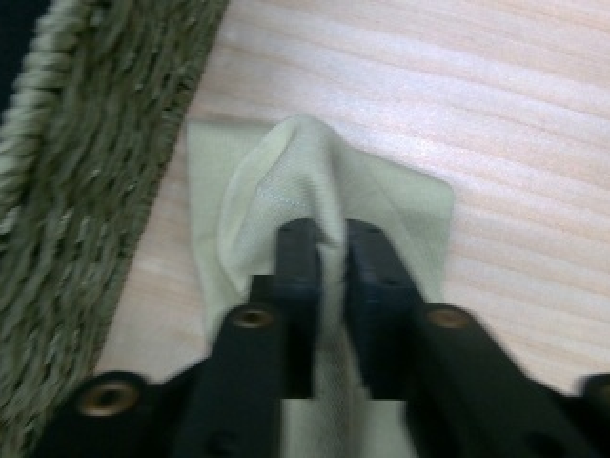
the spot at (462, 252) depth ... 136 millimeters
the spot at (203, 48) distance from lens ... 138 millimeters
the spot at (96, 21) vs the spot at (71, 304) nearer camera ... the spot at (96, 21)
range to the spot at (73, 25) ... 76 millimeters
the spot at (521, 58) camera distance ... 141 millimeters
